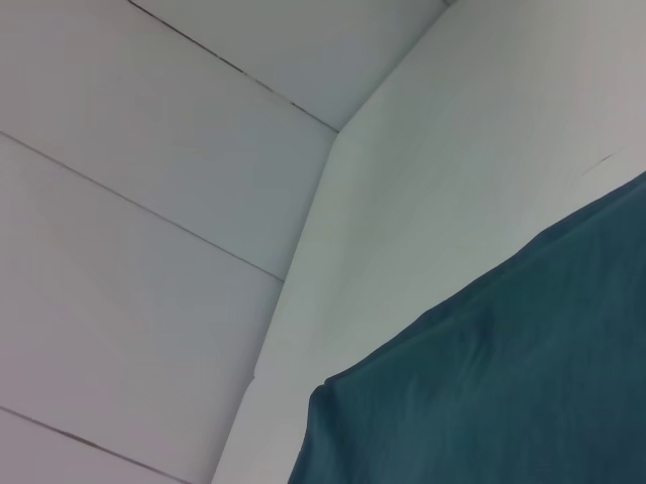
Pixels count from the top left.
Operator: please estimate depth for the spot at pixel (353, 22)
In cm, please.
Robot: About 113 cm
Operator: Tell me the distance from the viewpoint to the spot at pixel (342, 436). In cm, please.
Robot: About 57 cm
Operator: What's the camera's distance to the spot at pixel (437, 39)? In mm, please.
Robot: About 1031 mm
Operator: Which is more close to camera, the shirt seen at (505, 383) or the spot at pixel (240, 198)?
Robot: The shirt seen at (505, 383)
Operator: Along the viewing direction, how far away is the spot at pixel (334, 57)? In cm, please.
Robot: About 120 cm
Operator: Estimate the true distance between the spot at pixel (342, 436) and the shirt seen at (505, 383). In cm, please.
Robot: About 20 cm
